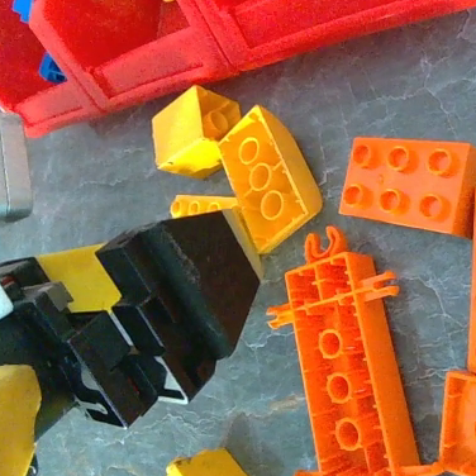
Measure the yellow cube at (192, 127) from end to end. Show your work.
Real size ≈ 4.8 cm
Edge pixels: (174, 173), (207, 91)
Apparent size = √((207 − 174)² + (173 − 91)²) = 88 px
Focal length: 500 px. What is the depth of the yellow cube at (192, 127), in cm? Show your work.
Depth = focal length × real size / apparent size = 500 × 4.8 / 88 = 27.3 cm
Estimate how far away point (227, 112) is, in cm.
26.7
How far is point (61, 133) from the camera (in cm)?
42.0
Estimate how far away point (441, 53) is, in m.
0.201
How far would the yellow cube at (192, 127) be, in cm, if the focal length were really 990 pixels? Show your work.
Depth = focal length × real size / apparent size = 990 × 4.8 / 88 = 54.0 cm
